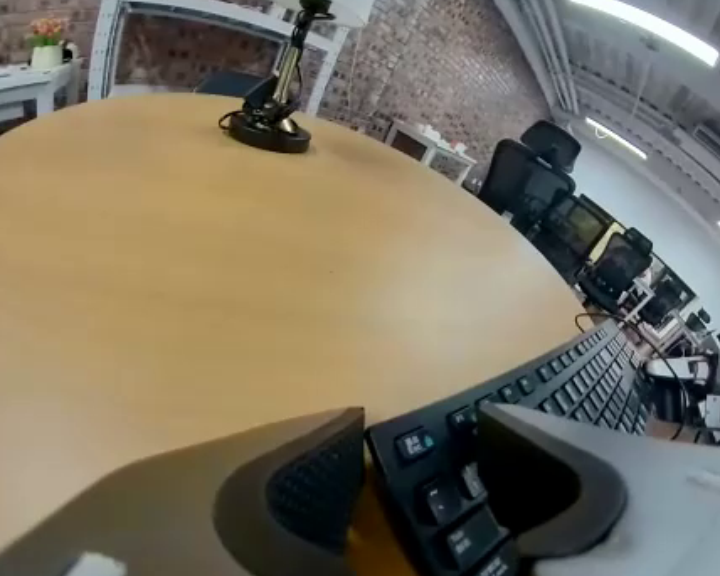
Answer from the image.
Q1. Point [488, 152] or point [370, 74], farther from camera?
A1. Probably point [488, 152].

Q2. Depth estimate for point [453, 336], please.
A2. About 18.4 cm from the camera.

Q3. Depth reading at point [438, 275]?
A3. Roughly 24.6 cm from the viewpoint.

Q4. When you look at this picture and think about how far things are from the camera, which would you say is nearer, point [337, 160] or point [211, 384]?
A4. That would be point [211, 384].

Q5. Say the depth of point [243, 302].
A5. 14.7 cm from the camera.

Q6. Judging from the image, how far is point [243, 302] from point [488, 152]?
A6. 440.4 cm or so.

